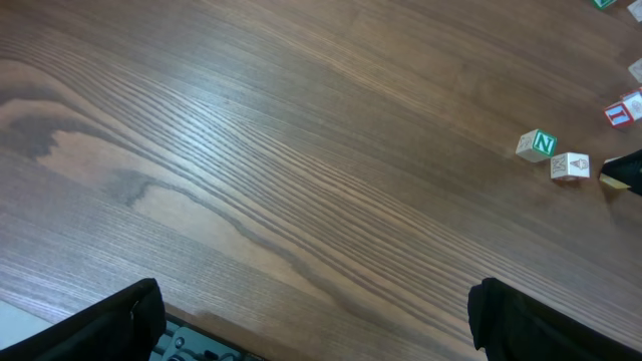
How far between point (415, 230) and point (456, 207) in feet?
0.207

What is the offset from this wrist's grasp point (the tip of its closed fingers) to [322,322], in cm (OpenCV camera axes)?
(0.1, 13.0, 28.2)

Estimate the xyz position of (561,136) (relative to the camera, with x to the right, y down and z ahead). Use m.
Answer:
(0.333, -0.062, 0.448)

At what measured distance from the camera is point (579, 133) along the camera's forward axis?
0.452m

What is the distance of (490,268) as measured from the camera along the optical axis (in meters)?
0.406

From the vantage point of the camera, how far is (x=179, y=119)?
40.2 cm

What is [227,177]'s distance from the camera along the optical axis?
1.298ft

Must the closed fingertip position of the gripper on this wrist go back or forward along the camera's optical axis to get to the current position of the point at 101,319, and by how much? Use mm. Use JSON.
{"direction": "back", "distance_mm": 24}

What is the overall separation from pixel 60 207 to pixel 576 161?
24.72 inches

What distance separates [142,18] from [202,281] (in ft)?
1.131

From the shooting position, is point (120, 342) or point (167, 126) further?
point (167, 126)

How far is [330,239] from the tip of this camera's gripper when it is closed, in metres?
0.302

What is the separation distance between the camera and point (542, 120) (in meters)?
0.450

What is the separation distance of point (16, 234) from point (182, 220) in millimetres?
181

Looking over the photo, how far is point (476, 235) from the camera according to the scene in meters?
0.412

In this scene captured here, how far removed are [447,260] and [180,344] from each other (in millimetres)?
319

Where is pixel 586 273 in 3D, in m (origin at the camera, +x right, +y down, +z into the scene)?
(0.342, 0.119, 0.417)

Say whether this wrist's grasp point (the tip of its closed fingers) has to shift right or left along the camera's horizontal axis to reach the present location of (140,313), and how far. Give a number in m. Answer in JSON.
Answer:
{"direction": "left", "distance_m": 0.047}

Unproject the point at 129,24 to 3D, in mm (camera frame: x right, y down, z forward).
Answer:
(-249, -203, 418)

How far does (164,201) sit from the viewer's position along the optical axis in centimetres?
38.4

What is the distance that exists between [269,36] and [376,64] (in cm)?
14.9

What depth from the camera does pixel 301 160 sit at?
16.06 inches

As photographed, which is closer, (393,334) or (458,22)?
(393,334)

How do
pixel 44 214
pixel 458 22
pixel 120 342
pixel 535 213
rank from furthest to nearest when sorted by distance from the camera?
pixel 458 22 → pixel 535 213 → pixel 44 214 → pixel 120 342

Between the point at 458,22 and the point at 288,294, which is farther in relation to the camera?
the point at 458,22

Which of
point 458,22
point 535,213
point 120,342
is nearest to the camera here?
point 120,342

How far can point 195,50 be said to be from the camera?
420 millimetres
